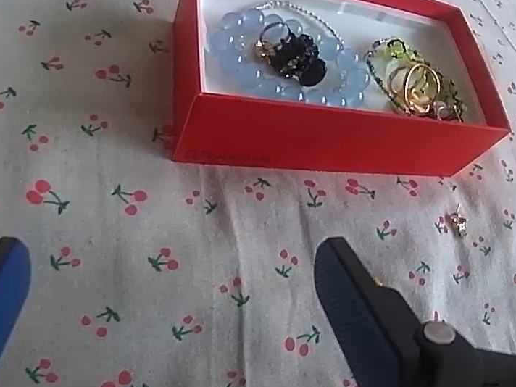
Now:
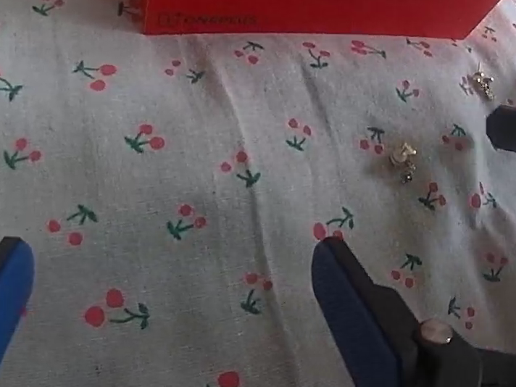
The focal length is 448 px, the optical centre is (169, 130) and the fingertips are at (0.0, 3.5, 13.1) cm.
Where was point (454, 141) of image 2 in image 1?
[419, 277]
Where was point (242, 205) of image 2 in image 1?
[232, 319]
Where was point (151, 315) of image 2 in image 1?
out of view
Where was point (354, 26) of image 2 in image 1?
[352, 165]
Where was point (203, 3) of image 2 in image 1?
[225, 147]
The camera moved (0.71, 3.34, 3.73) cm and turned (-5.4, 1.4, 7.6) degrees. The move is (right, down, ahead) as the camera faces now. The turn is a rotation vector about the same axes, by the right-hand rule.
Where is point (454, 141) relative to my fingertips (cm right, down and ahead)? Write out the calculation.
Match in image 1: (419, 277)
Lens distortion: too large to triangulate
Depth by eye ≈ 16.3 cm
Right of the camera ≈ 12.2 cm
Down from the camera ≈ 0.5 cm
From the fingertips = (right, down, depth) − fingertips = (12.2, 0.5, 16.3) − (0.0, 3.5, 13.1) = (12.2, -3.0, 3.2) cm
Between the fingers? no
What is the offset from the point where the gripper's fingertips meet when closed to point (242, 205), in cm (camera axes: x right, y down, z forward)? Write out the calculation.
Match in image 1: (232, 319)
Lens distortion: too large to triangulate
Depth by eye ≈ 14.1 cm
Right of the camera = (x − centre x) × depth / focal length = (242 − 169) × 14.1 / 448 = 2.3 cm
Down from the camera = (y − centre y) × depth / focal length = (205 − 130) × 14.1 / 448 = 2.4 cm
From the fingertips = (right, down, depth) − fingertips = (2.3, 2.4, 14.1) − (0.0, 3.5, 13.1) = (2.3, -1.1, 1.0) cm
Between the fingers? maybe
